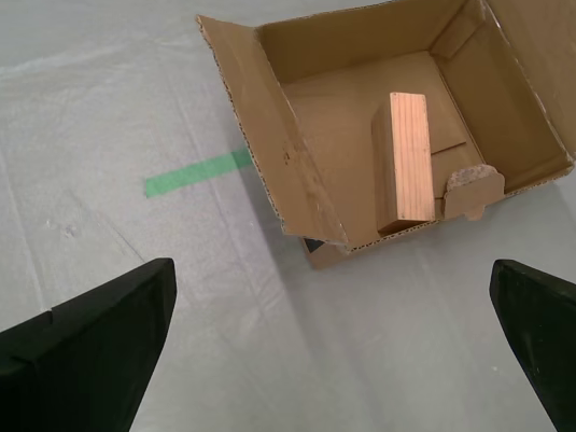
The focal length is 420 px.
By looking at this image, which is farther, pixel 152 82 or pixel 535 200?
pixel 535 200

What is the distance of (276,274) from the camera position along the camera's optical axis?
15.47 inches

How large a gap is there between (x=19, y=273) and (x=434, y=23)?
457mm

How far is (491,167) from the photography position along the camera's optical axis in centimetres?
43.1

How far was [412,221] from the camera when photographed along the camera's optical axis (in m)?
0.361

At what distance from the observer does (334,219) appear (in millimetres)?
298

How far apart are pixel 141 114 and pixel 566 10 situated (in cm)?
38.4

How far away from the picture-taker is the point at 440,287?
0.414 metres

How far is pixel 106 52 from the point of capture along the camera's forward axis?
1.391 feet

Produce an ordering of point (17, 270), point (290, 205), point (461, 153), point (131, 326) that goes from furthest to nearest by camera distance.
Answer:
1. point (461, 153)
2. point (17, 270)
3. point (290, 205)
4. point (131, 326)

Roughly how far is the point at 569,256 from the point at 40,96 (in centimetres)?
56.1

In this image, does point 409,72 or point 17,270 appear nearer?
point 17,270

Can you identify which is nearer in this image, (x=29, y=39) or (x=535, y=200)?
(x=29, y=39)

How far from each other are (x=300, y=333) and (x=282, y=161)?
18.0 centimetres

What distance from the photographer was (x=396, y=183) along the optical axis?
0.367 m

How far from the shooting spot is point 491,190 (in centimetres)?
32.7

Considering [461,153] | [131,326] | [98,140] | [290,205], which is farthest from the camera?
[461,153]

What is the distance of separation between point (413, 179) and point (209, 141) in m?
0.198

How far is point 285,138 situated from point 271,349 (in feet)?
0.628

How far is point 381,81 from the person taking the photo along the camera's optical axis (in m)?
0.460

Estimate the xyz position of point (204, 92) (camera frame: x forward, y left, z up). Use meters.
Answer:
(0.430, 0.086, 0.126)

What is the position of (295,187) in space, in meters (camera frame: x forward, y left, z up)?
(0.270, -0.005, 0.018)

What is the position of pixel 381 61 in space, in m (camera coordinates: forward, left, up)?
(0.466, -0.105, 0.172)
